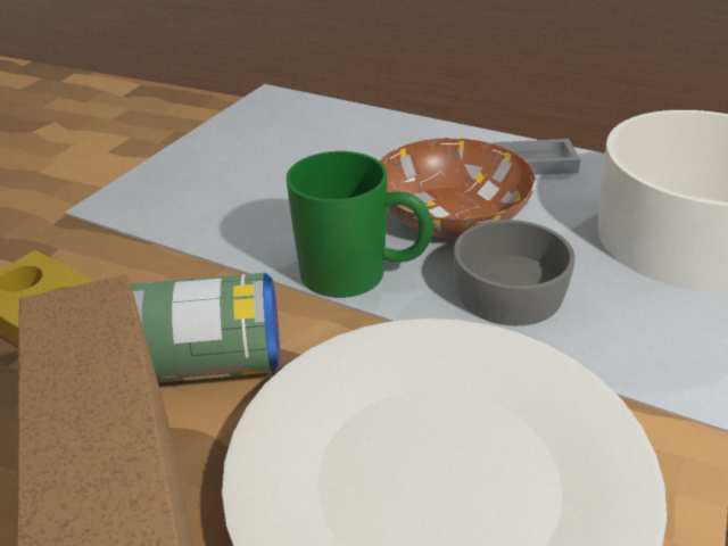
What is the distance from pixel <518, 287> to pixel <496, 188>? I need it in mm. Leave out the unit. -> 180
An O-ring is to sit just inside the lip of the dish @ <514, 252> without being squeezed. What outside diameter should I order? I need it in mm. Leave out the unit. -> 79
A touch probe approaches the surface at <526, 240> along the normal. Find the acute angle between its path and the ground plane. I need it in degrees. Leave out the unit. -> 5
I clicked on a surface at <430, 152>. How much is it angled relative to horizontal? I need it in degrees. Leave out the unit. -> 64
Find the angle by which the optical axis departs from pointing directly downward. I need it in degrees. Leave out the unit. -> 53
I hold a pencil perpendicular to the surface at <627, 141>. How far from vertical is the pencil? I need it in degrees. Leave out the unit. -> 88
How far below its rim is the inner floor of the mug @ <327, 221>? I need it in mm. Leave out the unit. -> 83
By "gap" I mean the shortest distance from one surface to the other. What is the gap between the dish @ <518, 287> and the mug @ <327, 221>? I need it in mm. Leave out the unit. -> 18
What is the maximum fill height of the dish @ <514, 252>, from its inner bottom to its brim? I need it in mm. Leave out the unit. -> 29
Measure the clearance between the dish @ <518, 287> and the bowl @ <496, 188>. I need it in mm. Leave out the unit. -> 5
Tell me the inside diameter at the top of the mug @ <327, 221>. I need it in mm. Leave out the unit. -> 67
